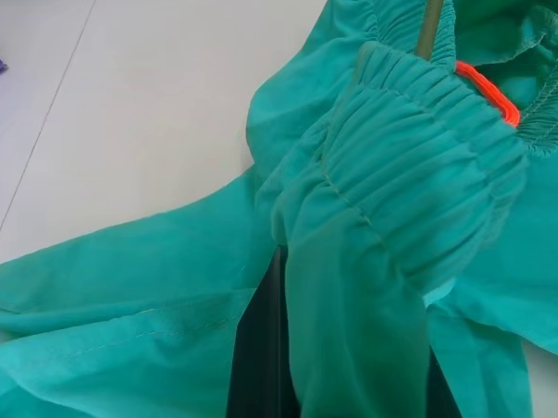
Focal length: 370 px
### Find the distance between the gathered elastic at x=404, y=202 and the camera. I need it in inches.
approximately 2.4 in

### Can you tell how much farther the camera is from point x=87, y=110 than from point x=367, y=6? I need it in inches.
approximately 6.4 in

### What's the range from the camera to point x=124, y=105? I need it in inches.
approximately 11.0 in

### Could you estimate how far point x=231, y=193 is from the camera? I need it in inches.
approximately 7.2 in

